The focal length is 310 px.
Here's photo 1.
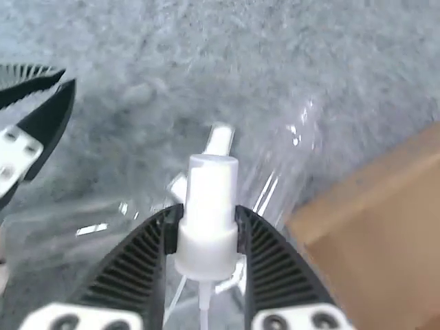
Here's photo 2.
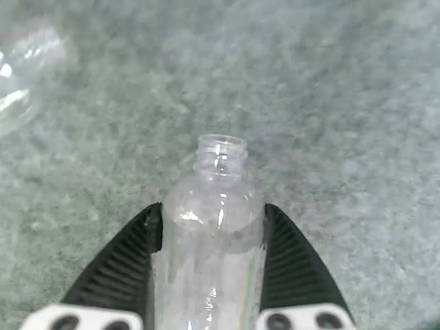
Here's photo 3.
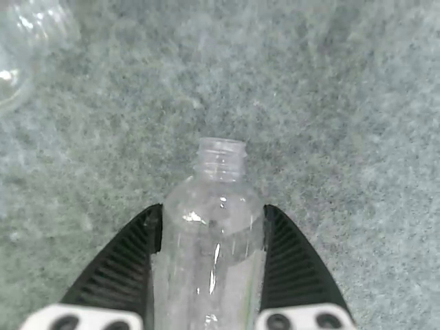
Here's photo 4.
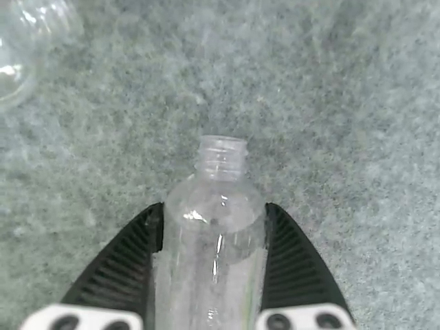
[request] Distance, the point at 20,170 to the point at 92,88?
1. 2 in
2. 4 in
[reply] 1
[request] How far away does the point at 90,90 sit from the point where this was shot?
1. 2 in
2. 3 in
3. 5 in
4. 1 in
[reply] 3
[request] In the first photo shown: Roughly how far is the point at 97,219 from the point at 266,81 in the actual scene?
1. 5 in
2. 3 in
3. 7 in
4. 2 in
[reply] 3
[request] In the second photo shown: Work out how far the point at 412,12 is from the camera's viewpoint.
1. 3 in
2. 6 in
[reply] 2
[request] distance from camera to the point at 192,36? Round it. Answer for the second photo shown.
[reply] 5 in
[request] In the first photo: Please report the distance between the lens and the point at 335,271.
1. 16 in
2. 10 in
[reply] 2
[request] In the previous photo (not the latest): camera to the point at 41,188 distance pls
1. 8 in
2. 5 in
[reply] 2
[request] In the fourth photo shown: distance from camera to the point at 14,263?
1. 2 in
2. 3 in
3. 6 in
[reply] 3
